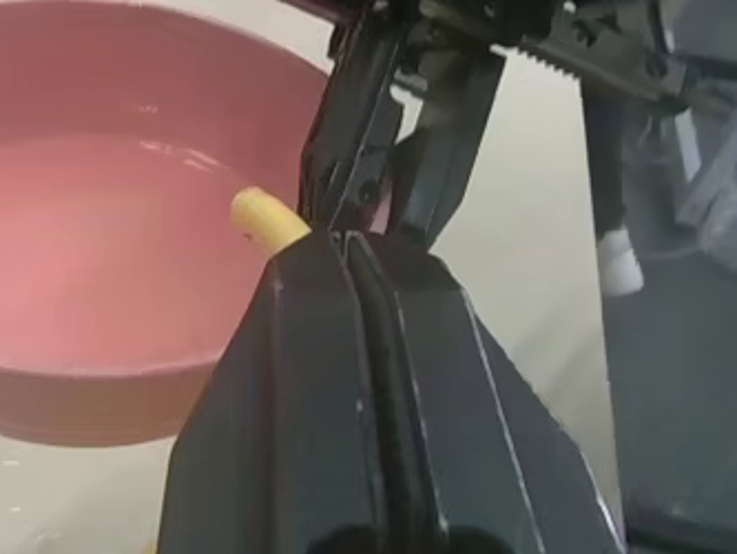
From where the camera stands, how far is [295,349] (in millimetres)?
69

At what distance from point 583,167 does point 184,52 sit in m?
0.341

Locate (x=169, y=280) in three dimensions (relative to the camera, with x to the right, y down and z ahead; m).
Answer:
(-0.047, 0.001, 0.204)

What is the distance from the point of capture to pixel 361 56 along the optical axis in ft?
0.601

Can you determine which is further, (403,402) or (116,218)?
(116,218)

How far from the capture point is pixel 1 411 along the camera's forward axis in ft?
0.454

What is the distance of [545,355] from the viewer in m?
0.412

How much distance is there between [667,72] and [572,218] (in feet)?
0.966

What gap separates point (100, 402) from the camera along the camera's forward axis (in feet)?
0.447

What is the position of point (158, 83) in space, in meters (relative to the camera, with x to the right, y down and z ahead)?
(-0.056, -0.052, 0.225)

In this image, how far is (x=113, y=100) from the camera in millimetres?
225

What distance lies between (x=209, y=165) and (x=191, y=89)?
0.021 meters

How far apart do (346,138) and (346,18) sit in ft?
0.144

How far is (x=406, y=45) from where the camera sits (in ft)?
0.607

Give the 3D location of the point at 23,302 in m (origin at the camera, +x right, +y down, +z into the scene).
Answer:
(-0.078, 0.006, 0.193)

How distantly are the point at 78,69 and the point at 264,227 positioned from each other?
0.408ft

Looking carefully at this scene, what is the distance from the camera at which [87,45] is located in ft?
0.710

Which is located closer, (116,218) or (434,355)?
(434,355)

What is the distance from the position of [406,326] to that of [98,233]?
15.6 centimetres

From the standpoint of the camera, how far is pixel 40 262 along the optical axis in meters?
0.200
